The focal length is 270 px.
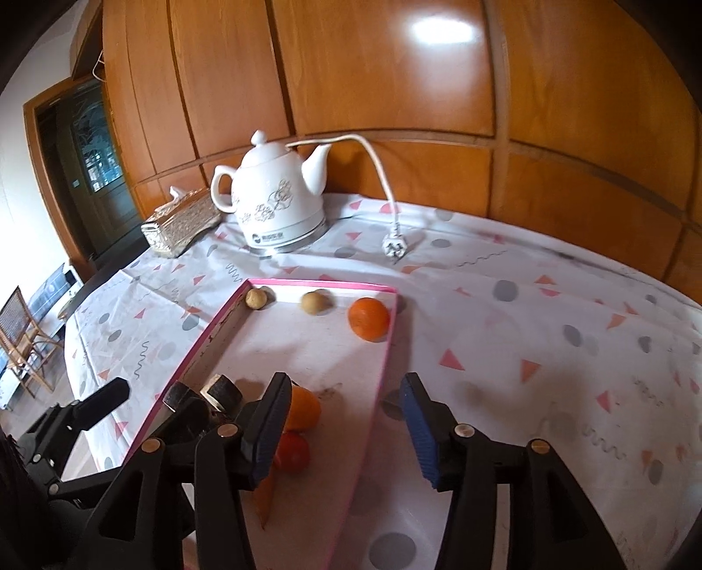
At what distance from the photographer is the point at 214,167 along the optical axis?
2.059ft

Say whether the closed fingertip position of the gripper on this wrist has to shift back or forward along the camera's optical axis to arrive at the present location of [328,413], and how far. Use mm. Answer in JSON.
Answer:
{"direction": "forward", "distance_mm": 78}

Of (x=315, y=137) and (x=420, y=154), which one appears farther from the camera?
(x=315, y=137)

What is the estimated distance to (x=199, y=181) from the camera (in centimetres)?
69.4

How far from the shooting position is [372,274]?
1.047 ft

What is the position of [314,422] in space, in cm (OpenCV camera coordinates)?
(-2.2, 8.8, 18.8)

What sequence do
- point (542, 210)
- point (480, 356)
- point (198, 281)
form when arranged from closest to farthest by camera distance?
point (480, 356), point (542, 210), point (198, 281)

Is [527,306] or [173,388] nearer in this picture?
[173,388]

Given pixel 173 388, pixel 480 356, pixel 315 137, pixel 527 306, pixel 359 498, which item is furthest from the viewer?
pixel 315 137

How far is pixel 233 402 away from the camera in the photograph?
20.6 cm

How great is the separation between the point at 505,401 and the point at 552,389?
58 millimetres

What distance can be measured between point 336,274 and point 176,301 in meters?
0.260

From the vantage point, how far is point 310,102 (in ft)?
1.287

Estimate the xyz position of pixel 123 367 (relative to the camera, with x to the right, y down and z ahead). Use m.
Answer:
(-0.306, 0.086, 0.273)

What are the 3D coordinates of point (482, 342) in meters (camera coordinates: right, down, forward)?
(0.137, 0.037, 0.242)

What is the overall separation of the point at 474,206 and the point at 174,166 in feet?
3.010

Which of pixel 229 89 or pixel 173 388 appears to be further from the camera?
pixel 229 89

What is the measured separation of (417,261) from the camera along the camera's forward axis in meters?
0.352

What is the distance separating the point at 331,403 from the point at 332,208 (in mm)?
371

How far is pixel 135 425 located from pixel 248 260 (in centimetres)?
29.8

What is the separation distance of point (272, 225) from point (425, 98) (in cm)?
31.3

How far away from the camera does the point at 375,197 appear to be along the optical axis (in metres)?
0.472

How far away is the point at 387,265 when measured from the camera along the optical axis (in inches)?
13.84

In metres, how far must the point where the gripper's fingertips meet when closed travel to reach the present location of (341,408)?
0.093

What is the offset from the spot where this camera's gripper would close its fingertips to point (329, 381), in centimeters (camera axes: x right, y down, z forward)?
(-1.5, 3.0, 10.2)

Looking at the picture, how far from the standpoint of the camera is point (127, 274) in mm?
503

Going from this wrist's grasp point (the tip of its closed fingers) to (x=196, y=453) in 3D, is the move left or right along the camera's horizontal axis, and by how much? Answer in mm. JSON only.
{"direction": "left", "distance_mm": 45}
